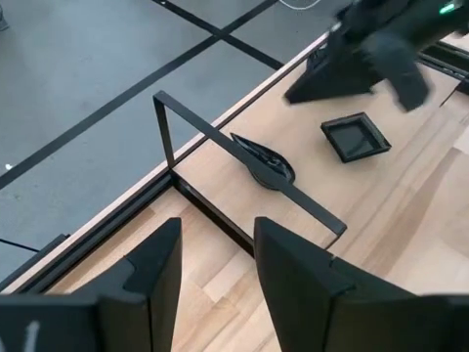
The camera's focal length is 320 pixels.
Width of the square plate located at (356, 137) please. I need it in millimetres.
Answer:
Looks like 61 millimetres.
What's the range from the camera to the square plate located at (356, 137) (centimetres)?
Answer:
Roughly 40.4 centimetres.
